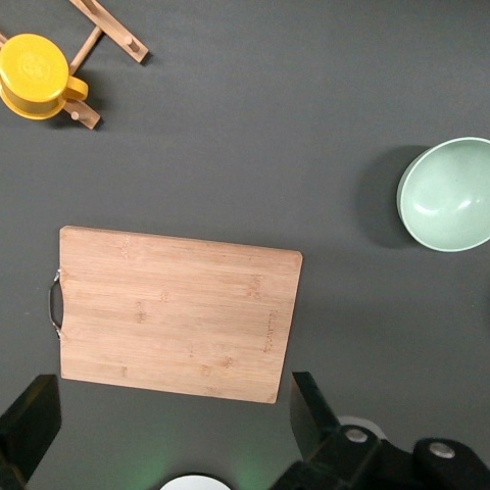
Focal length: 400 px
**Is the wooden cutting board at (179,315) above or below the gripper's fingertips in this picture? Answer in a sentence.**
In the picture, the wooden cutting board at (179,315) is above the gripper's fingertips.

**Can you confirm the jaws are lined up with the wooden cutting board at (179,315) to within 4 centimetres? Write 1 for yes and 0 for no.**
0

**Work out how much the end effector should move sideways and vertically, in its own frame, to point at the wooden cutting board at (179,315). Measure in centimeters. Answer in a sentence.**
The alignment correction needed for the wooden cutting board at (179,315) in the gripper's frame is 2.2 centimetres to the left and 6.7 centimetres down.

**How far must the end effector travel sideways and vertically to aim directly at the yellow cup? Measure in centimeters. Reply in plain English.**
15.5 centimetres to the left and 20.5 centimetres up in the gripper frame.

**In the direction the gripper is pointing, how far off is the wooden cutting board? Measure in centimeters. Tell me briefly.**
Close to 39.2 centimetres.

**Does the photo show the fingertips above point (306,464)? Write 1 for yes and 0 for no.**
1.

